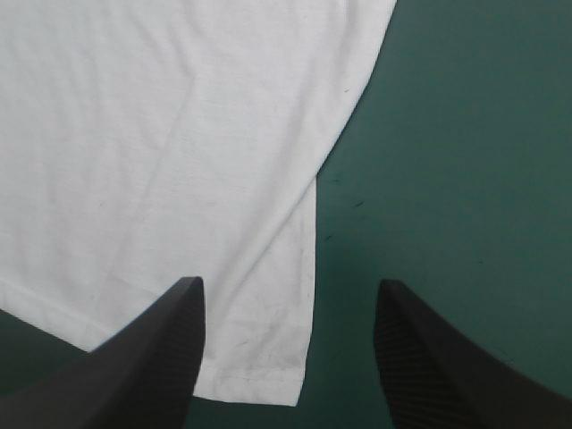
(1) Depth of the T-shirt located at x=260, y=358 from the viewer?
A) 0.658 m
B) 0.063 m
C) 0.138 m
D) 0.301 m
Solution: D
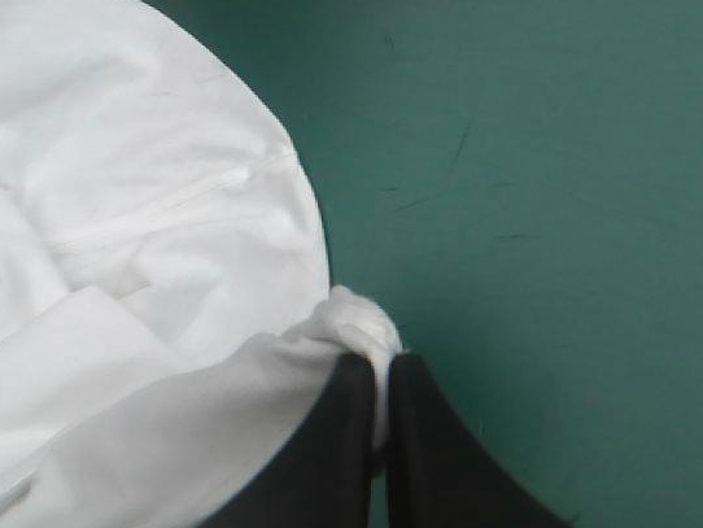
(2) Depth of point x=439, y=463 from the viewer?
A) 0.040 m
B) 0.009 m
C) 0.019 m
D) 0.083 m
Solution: D
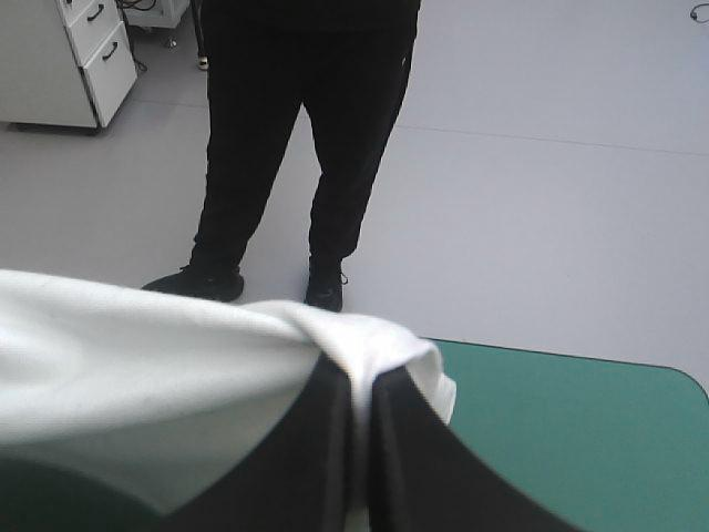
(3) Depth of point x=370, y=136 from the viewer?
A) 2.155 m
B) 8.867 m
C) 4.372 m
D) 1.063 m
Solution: D
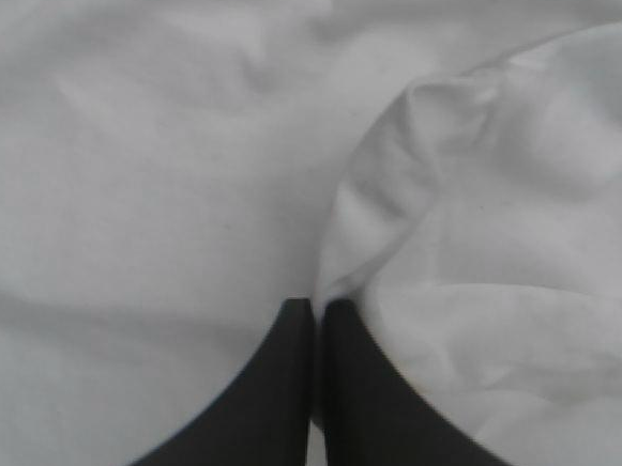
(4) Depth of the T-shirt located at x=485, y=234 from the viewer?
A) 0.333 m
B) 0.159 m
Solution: B
